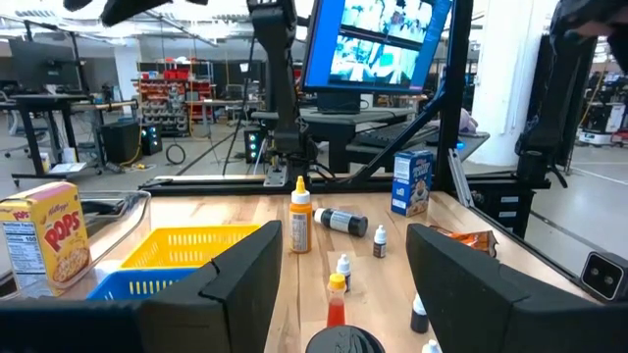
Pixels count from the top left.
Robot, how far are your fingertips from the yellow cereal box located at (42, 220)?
about 37.1 cm
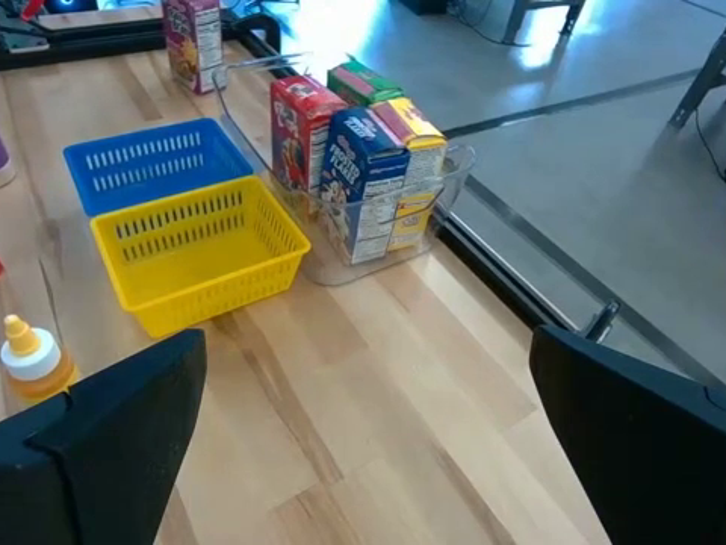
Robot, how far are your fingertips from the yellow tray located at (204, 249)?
about 38.4 cm
